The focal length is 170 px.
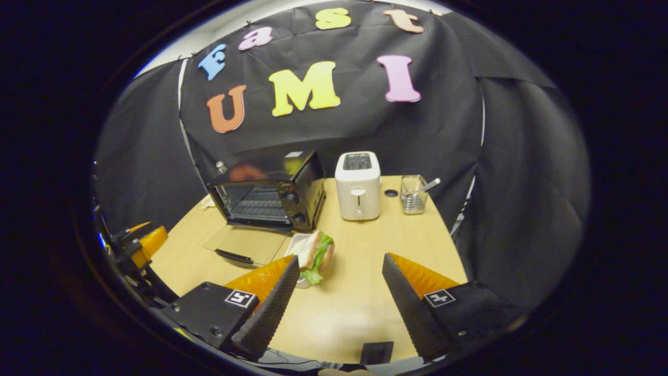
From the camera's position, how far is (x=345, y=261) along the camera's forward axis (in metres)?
0.382

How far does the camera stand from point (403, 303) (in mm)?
81

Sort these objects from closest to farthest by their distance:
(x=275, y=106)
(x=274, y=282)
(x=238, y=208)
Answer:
1. (x=274, y=282)
2. (x=238, y=208)
3. (x=275, y=106)

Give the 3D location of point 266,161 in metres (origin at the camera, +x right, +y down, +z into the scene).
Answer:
(-0.242, -0.122, 0.550)

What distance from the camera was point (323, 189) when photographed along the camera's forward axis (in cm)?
63.6

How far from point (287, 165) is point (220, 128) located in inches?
29.63

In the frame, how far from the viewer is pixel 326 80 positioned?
24.32 inches

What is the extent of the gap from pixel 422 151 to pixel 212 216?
3.539 ft

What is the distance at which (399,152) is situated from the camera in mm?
756

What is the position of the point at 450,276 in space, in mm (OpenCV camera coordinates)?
(277, 230, 277)

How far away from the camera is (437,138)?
0.674m

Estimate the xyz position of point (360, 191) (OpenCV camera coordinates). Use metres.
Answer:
(0.071, -0.001, 0.454)

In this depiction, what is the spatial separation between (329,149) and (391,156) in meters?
0.310

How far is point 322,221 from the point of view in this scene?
0.531 metres

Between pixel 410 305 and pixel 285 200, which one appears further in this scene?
pixel 285 200

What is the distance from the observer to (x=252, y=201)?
578mm

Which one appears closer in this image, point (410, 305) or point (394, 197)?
point (410, 305)

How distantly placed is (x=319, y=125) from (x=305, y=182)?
445mm

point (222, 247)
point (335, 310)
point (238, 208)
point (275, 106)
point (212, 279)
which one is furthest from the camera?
point (275, 106)

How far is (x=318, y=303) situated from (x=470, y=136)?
100.9 centimetres

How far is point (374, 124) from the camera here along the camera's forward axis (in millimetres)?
704

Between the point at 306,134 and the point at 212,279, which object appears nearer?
the point at 212,279

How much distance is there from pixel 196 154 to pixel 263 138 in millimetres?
705
